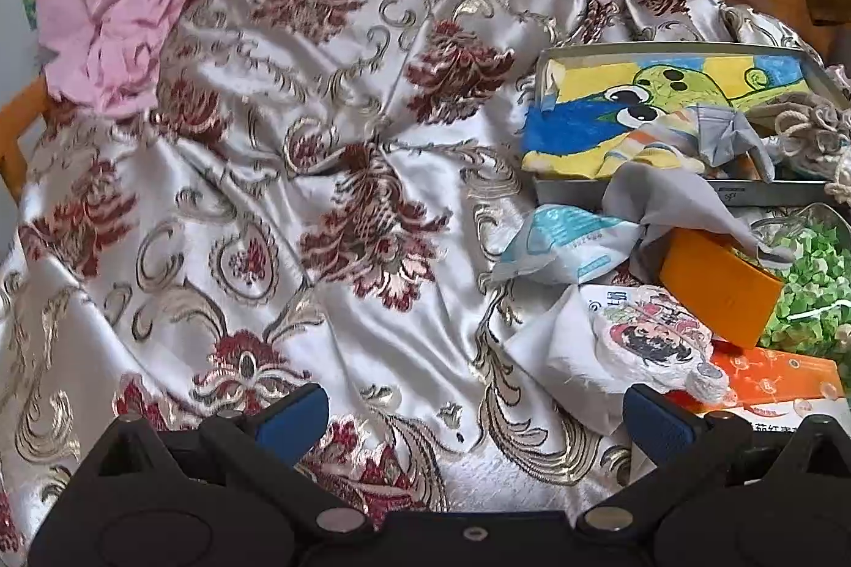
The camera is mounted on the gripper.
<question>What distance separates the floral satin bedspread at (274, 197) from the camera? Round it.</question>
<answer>about 40 cm</answer>
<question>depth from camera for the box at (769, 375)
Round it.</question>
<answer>about 21 cm</answer>
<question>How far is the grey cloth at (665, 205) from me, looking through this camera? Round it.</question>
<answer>about 25 cm</answer>
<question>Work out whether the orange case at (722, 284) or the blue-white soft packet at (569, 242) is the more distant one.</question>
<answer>the blue-white soft packet</answer>
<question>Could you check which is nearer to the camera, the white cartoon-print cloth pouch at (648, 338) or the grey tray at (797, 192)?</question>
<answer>the white cartoon-print cloth pouch</answer>
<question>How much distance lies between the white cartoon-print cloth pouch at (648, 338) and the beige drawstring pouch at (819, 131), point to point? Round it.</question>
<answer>about 26 cm</answer>
